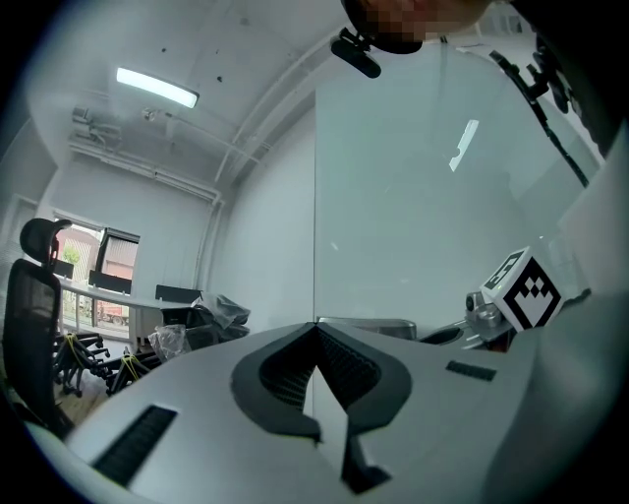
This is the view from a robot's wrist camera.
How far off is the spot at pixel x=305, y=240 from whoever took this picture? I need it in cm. about 109.4 cm
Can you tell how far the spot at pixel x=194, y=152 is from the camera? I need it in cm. about 227.8 cm
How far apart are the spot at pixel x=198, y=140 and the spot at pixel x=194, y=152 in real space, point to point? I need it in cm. about 37.0 cm
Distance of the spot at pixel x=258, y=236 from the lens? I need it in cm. about 167.9 cm
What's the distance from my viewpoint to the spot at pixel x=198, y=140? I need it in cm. about 204.3 cm
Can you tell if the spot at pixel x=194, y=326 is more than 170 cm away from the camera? no
